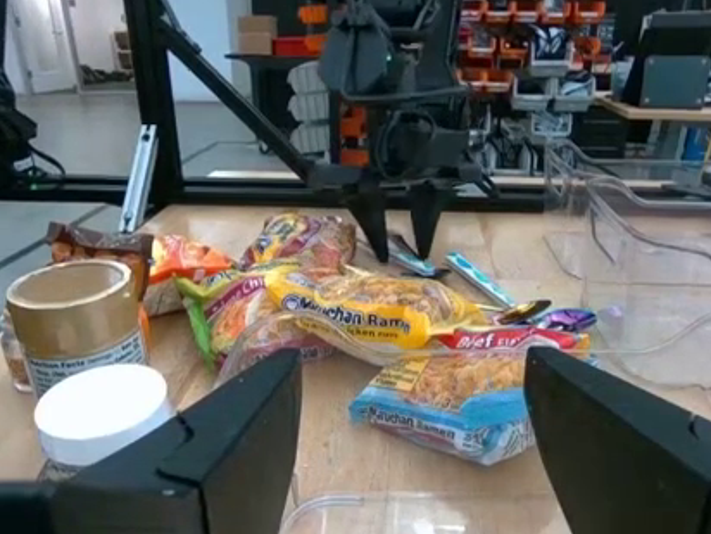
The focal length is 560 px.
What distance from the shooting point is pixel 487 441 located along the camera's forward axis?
0.994ft

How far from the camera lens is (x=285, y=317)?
38.7 centimetres

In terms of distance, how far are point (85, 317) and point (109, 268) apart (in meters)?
0.04

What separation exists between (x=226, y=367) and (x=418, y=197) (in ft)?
0.93

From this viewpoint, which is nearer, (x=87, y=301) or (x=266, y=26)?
(x=87, y=301)

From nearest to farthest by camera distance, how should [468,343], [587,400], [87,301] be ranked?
1. [587,400]
2. [87,301]
3. [468,343]

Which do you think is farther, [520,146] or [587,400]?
[520,146]

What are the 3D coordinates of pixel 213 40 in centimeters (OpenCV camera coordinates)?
(-99.7, -158.3, 392.6)

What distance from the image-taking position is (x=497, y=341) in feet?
1.07

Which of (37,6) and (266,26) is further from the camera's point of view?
(37,6)

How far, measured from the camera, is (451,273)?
0.57 m

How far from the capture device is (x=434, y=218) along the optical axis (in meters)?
0.58

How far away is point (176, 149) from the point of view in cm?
75.6

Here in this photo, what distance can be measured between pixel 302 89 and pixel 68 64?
2.97 metres

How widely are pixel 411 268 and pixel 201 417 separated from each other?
1.647 ft

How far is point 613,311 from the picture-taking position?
0.43 m

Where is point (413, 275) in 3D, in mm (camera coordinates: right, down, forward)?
(58, 9, 566)

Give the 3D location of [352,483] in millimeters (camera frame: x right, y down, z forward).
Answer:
(-1, 123, 318)

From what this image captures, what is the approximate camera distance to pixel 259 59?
281.9 centimetres

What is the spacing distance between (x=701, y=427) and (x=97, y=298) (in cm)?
26.3

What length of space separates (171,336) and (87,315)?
0.621ft

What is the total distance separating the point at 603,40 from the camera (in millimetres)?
2632

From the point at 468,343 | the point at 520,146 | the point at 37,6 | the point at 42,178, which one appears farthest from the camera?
the point at 37,6
